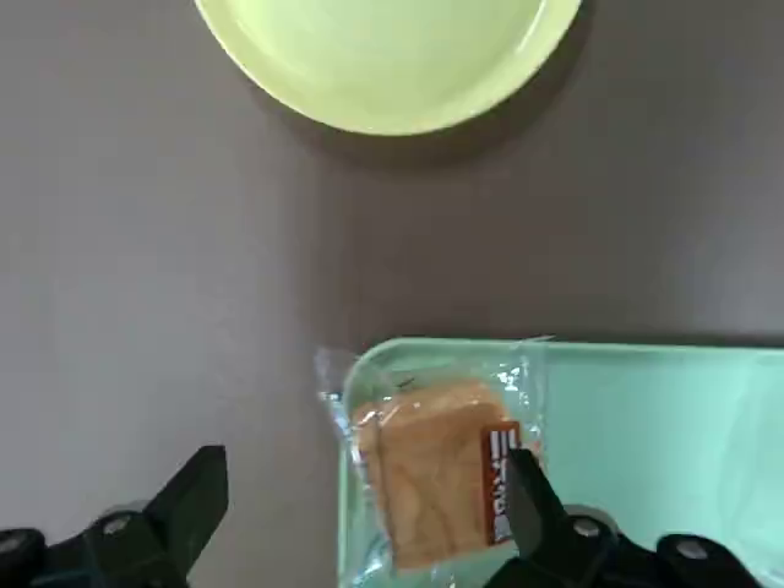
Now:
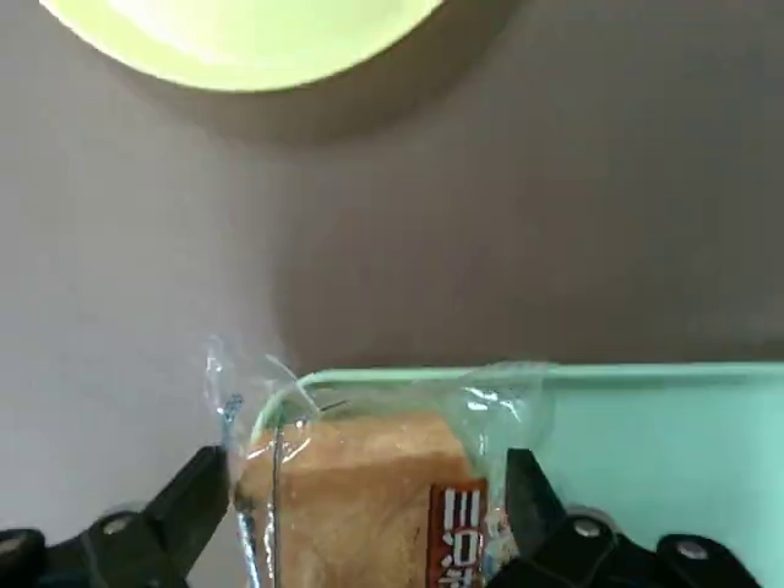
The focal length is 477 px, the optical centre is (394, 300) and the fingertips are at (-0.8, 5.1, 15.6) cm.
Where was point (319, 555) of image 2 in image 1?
[411, 482]
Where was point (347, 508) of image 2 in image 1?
[426, 449]
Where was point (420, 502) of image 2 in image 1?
[474, 441]
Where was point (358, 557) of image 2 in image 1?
[437, 481]
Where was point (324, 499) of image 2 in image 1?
[410, 444]
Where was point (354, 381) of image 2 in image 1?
[419, 351]
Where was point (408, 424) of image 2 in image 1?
[459, 389]
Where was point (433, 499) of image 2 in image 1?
[482, 438]
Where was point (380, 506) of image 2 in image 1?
[447, 445]
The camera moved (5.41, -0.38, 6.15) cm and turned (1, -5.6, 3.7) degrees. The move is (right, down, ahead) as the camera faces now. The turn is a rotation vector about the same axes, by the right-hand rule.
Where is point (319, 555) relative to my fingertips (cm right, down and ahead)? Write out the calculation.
Match in image 1: (411, 482)
Lens distortion: small
Corrected for the turn = (411, 482) rotated by (-1, 5.6, -3.7) degrees = (470, 490)
Parallax in x = 470 − 319 = 151 px
Pixels from centre = 470 − 394 = 76 px
Depth = (focal length × move right − pixels from centre × move ahead) / parallax = (477 × 5.41 − 76 × 6.15) / 151 = (2580.57 − 467.4) / 151 = 2113.17 / 151 = 14.0 cm
Right of the camera = (x − centre x) × depth / focal length = (319 − 394) × 14.0 / 477 = -2.2 cm
Down from the camera = (y − centre y) × depth / focal length = (555 − 300) × 14.0 / 477 = 7.5 cm
From the fingertips = (right, down, depth) − fingertips = (-2.2, 7.5, 14.0) − (-0.8, 5.1, 15.6) = (-1.4, 2.4, -1.6) cm
Would the fingertips close on that exact spot? no
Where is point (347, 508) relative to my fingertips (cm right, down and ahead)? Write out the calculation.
Match in image 1: (426, 449)
Lens distortion: small
Corrected for the turn = (426, 449) rotated by (-1, 5.6, -3.7) degrees = (484, 456)
Parallax in x = 484 − 347 = 137 px
Pixels from centre = 484 − 394 = 90 px
Depth = (focal length × move right − pixels from centre × move ahead) / parallax = (477 × 5.41 − 90 × 6.15) / 137 = (2580.57 − 553.5) / 137 = 2027.07 / 137 = 14.8 cm
Right of the camera = (x − centre x) × depth / focal length = (347 − 394) × 14.8 / 477 = -1.5 cm
Down from the camera = (y − centre y) × depth / focal length = (508 − 300) × 14.8 / 477 = 6.5 cm
From the fingertips = (right, down, depth) − fingertips = (-1.5, 6.5, 14.8) − (-0.8, 5.1, 15.6) = (-0.7, 1.4, -0.8) cm
Would the fingertips close on that exact spot? maybe
